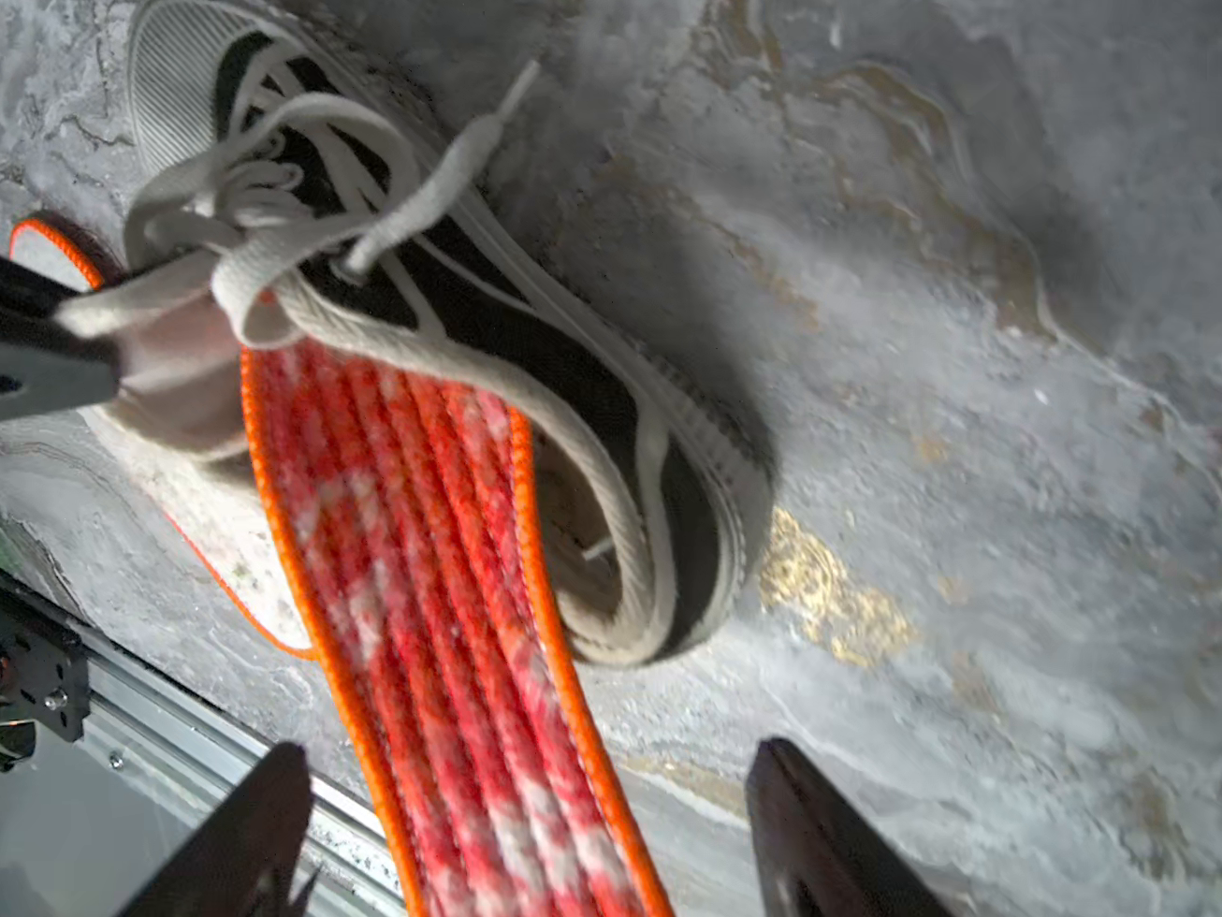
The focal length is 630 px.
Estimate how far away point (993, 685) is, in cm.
18.4
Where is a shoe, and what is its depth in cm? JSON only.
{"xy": [311, 213], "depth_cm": 14.0}
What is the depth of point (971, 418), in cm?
17.0
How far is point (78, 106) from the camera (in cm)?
26.7
